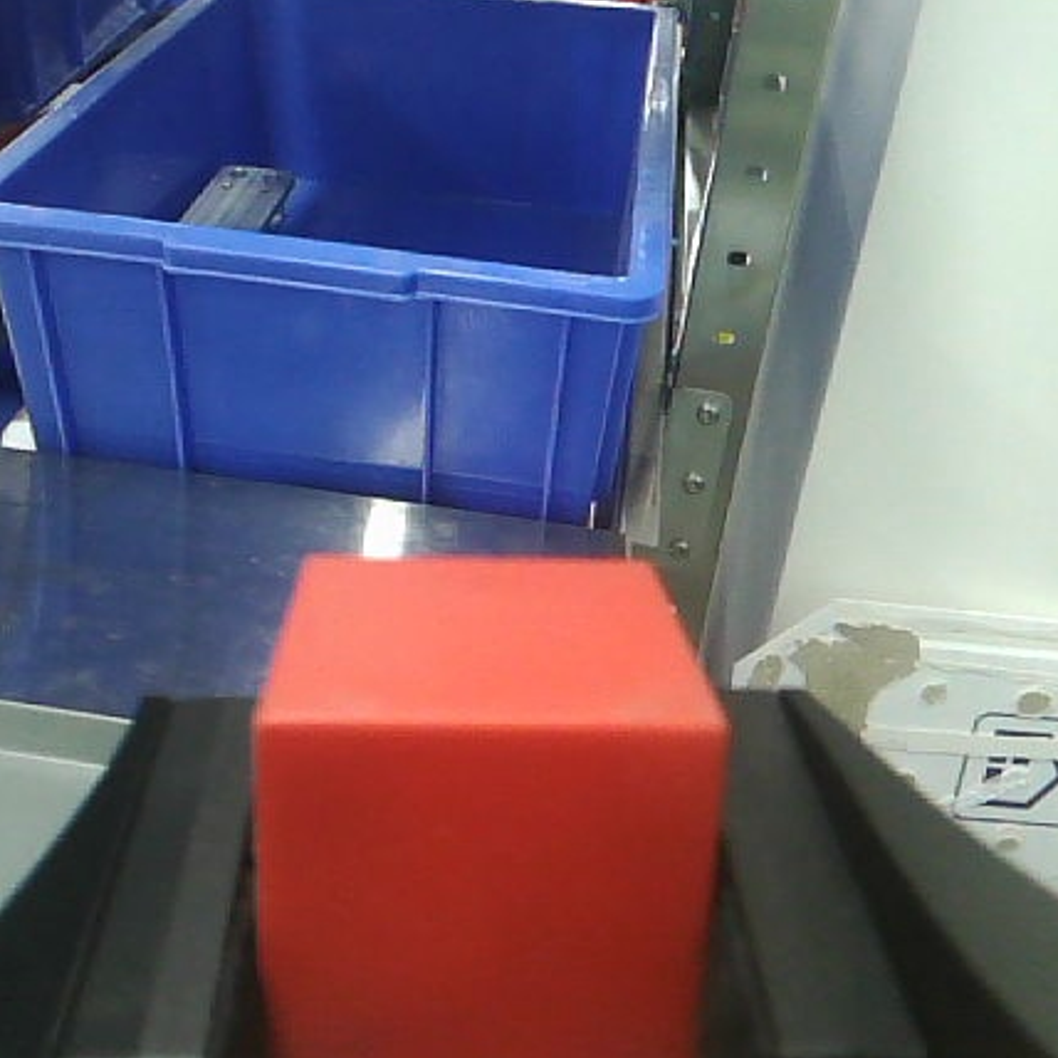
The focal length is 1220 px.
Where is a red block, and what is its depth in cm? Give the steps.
Pixel: (498, 740)
Opposite edges: (258, 818), (718, 818)
Apparent size = 718 − 258 = 460 px
True size ≈ 3.2 cm
Depth = focal length × true size ÷ apparent size = 1220 × 3.2 ÷ 460 = 8.5 cm
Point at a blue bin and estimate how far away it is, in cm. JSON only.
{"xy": [426, 337], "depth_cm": 60.2}
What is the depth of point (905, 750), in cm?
91.4
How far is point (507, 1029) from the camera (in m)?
0.093
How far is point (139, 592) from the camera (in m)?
0.562
